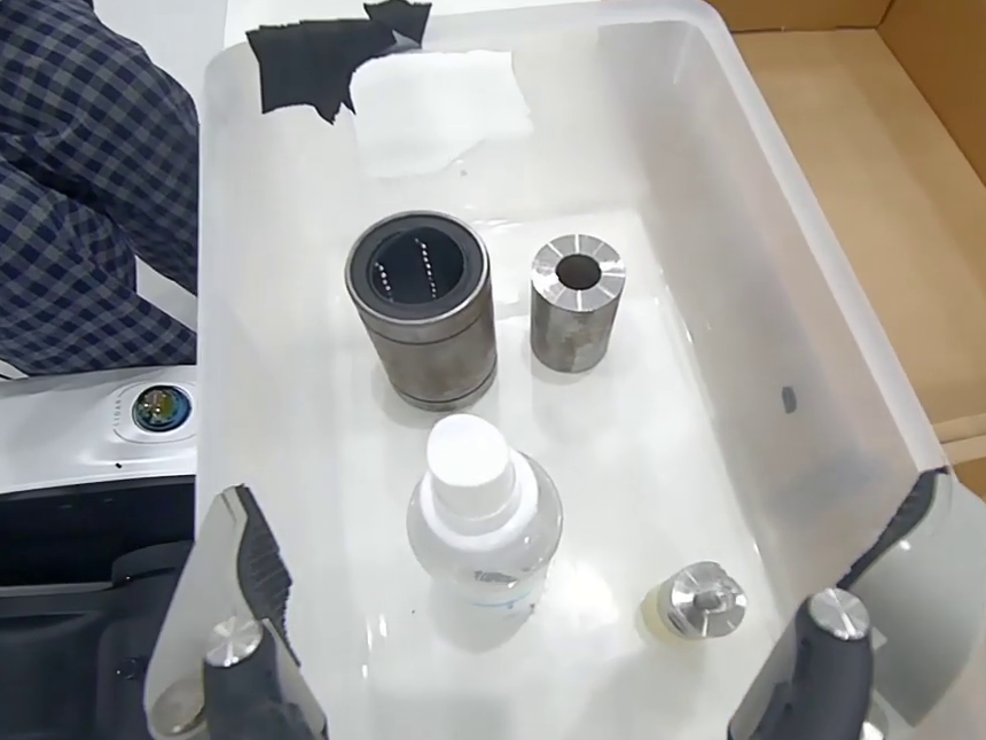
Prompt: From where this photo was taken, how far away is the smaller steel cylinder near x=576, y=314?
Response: Roughly 21.5 cm from the viewpoint.

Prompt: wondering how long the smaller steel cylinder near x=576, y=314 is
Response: Maybe 6.0 cm.

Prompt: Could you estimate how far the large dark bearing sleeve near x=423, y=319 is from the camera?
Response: Depth: 18.7 cm.

